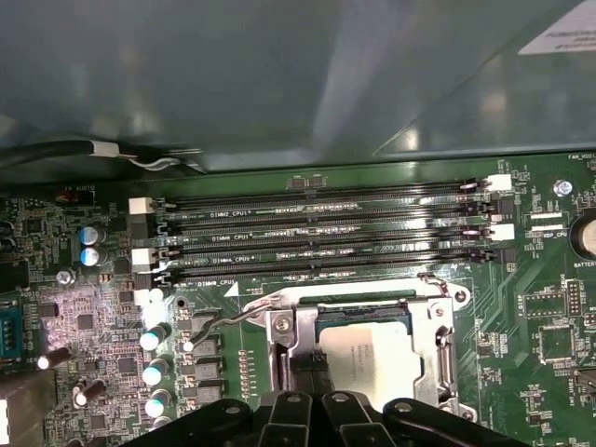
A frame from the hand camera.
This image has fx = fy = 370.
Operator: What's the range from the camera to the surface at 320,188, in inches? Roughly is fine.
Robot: Around 6 inches.
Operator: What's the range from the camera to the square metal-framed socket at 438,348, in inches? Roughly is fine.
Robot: Around 6 inches.
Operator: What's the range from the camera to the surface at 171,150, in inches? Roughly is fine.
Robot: Around 5 inches.
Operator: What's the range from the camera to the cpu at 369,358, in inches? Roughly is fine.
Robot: Around 6 inches.
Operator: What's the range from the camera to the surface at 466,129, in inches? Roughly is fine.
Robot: Around 5 inches.
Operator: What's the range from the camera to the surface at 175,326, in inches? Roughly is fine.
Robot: Around 6 inches.
